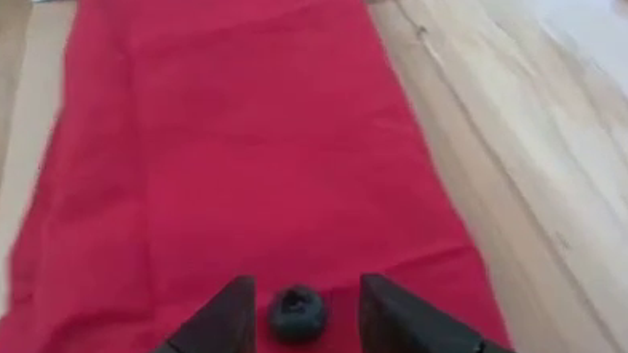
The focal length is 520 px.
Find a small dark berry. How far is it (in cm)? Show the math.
Pixel: (297, 310)
Edges: (268, 314), (328, 314)
Span in pixels = 328 − 268 = 60 px
Actual span ≈ 1.5 cm
Distance = focal length × actual span / span in pixels = 520 × 1.5 / 60 = 13.0 cm
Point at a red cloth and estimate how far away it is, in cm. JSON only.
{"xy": [227, 153], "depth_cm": 16.8}
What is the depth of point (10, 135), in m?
0.194
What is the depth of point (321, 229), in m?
0.147
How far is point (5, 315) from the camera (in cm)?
14.6
